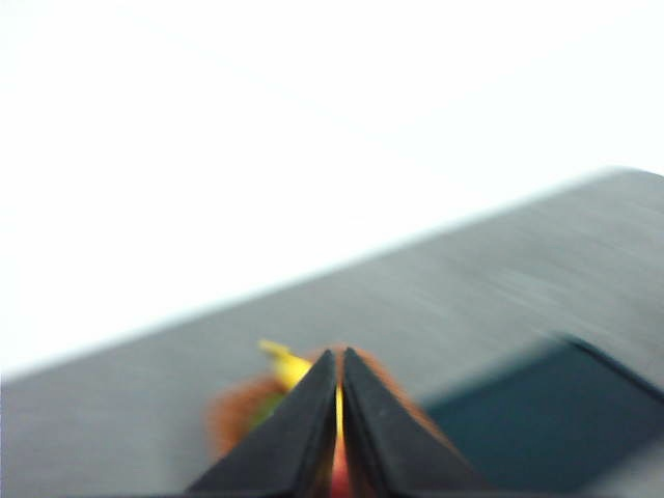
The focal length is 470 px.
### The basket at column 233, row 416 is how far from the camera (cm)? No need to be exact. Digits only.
51

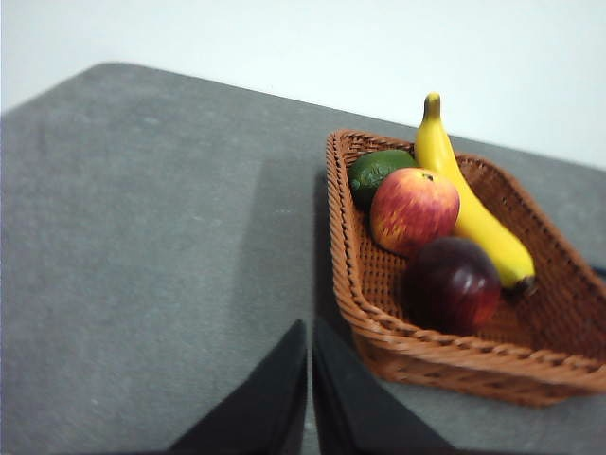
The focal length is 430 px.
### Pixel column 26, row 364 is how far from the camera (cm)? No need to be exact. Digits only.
22

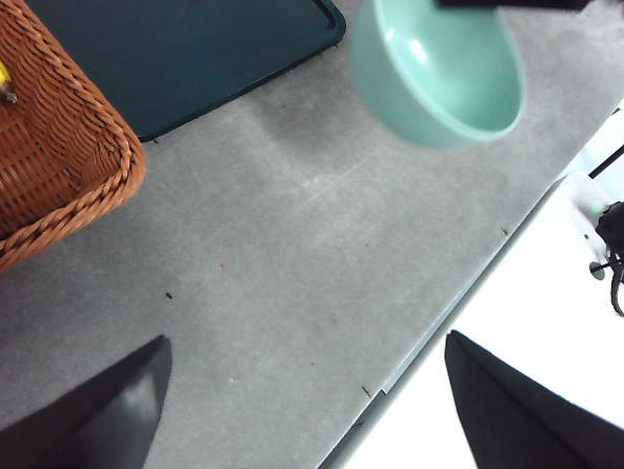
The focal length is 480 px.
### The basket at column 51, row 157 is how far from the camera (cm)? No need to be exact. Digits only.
32

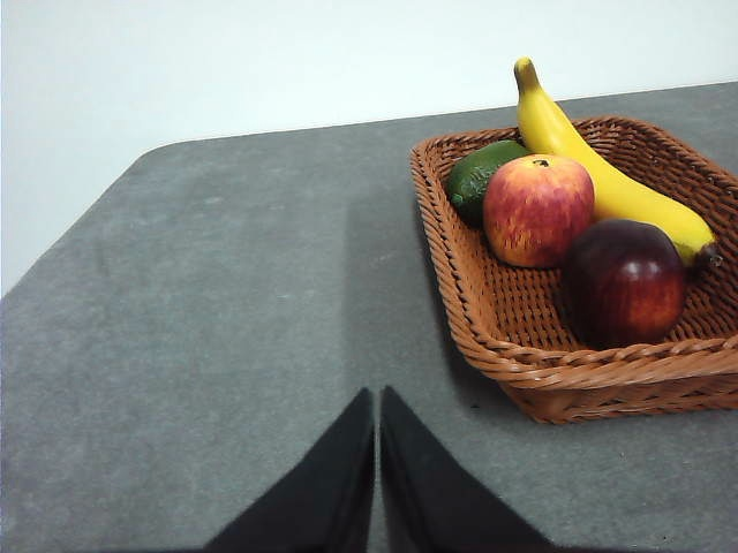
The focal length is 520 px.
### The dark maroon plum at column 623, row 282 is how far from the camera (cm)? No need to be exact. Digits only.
25

